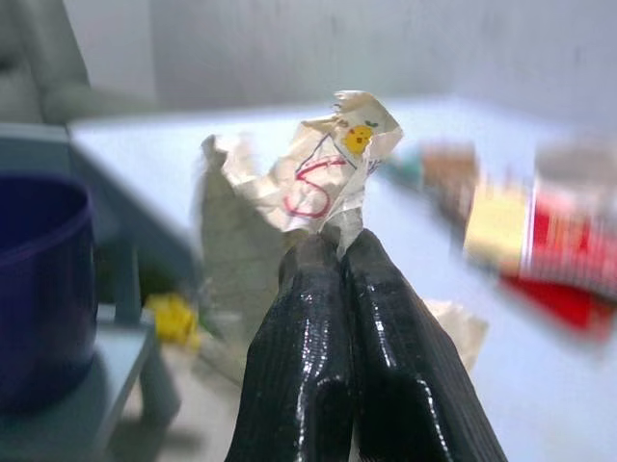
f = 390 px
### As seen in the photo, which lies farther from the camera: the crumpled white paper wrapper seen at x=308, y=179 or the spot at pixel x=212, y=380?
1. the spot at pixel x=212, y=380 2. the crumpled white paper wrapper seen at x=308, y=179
1. the spot at pixel x=212, y=380

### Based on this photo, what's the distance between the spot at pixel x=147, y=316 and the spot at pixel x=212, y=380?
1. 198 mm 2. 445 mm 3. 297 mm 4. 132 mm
3. 297 mm

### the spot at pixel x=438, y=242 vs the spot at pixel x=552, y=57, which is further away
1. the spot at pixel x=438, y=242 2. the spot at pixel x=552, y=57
2. the spot at pixel x=552, y=57

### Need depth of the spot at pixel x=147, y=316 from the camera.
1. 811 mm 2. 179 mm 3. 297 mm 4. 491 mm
1. 811 mm

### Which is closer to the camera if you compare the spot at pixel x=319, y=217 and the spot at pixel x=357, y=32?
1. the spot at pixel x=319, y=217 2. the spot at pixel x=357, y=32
1. the spot at pixel x=319, y=217

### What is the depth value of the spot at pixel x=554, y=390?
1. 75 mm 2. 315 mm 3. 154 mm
3. 154 mm

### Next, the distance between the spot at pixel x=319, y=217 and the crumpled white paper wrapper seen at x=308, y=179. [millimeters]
14 mm

